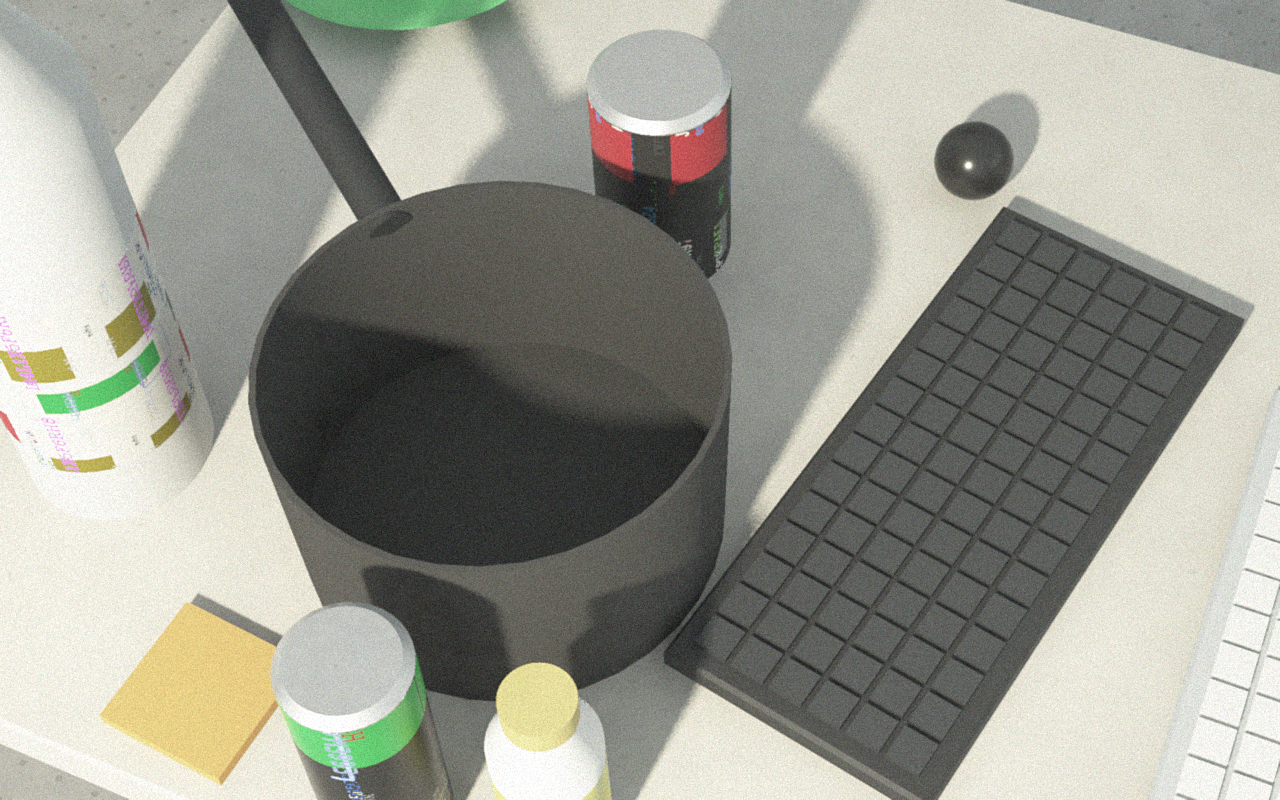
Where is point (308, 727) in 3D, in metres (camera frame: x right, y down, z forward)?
(-0.119, 0.117, 0.714)

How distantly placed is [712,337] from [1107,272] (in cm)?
22.7

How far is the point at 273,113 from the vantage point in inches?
42.02

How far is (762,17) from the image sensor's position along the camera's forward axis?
3.596 ft

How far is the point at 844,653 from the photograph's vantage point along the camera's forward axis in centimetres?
85.3

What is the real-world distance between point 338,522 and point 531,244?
6.09 inches

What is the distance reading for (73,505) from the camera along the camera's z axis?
0.915m

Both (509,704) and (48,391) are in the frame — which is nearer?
(509,704)

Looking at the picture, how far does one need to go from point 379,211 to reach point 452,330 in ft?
0.316

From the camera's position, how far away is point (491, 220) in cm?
89.6

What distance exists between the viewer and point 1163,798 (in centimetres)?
81.0

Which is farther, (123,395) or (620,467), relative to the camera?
(620,467)

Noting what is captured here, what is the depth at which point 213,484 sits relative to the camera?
931 millimetres

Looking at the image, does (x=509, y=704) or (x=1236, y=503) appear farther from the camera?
(x=1236, y=503)

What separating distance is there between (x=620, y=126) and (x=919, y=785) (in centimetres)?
31.5

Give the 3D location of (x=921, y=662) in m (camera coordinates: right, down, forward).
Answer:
(0.119, 0.111, 0.846)

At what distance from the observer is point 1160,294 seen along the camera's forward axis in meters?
0.955

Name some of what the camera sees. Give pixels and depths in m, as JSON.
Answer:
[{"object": "ball", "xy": [974, 160], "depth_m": 0.984}, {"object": "can", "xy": [666, 137], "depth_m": 0.891}]
